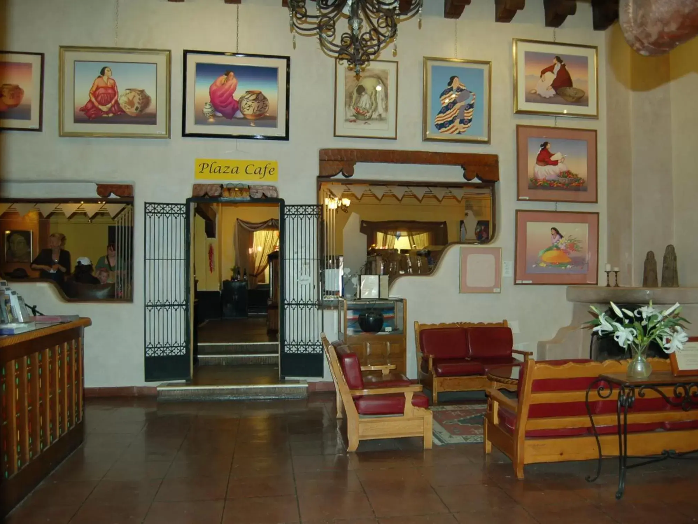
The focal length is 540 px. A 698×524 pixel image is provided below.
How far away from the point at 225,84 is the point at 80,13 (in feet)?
7.06

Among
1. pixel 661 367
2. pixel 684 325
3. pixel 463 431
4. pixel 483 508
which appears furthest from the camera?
pixel 684 325

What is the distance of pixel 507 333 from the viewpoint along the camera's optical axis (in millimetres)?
7673

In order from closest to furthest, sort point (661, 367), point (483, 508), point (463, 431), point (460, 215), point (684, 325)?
point (483, 508) → point (661, 367) → point (463, 431) → point (684, 325) → point (460, 215)

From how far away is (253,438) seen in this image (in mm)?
5426

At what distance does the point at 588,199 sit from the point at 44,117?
7908 millimetres

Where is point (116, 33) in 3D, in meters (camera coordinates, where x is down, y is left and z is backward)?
(-3.15, 3.21, -7.57)

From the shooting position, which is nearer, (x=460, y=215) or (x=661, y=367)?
(x=661, y=367)

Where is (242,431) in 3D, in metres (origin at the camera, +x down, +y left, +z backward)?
(1.77, 1.11, -5.67)

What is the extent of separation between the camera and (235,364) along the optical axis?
8.74 meters

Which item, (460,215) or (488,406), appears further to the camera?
(460,215)

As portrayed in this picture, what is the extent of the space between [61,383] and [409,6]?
685cm

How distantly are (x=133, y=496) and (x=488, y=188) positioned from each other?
23.5 feet

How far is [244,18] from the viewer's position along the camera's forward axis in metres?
7.74

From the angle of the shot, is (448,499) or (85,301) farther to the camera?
(85,301)

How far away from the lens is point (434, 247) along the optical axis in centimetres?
1310

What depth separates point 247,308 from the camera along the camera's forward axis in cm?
1512

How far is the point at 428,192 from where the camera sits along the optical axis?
1180cm

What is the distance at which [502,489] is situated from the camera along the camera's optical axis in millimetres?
4041

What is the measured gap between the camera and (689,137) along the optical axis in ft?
24.5

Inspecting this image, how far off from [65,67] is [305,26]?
132 inches

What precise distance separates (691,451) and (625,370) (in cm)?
96

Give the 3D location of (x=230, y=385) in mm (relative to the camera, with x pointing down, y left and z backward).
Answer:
(1639, 1583, -7242)
